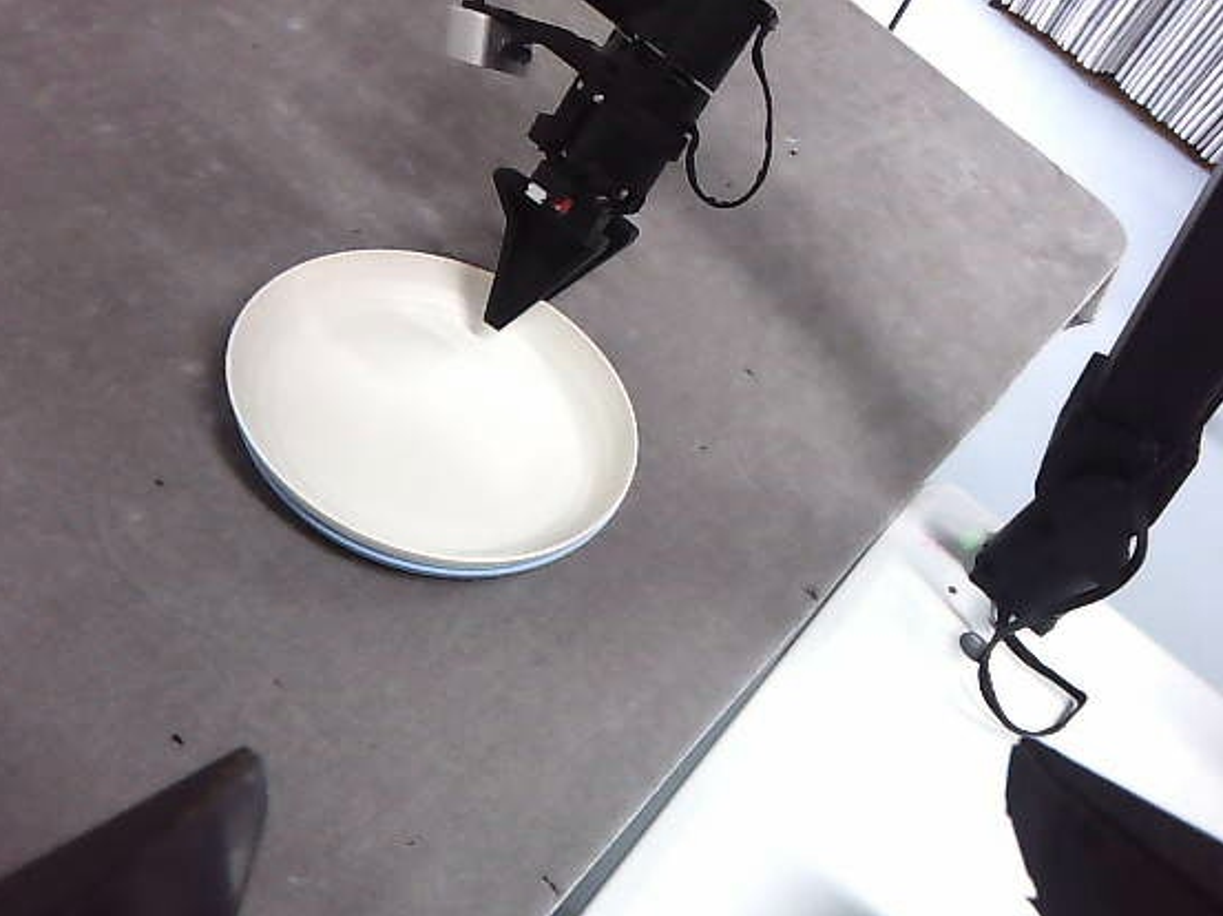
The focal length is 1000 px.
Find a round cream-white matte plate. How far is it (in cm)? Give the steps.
Position in the image: (450, 445)
Opposite edges: (242, 315), (611, 512)
Size in pixels = √((611 - 242)² + (512 - 315)²) = 418 px
True size ≈ 20.4 cm
Distance = focal length · true size / size in pixels = 1000 · 20.4 / 418 = 48.8 cm
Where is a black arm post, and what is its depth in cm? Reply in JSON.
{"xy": [1122, 452], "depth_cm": 50.5}
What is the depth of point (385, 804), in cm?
41.4
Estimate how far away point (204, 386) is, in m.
0.493
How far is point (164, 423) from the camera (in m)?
0.473
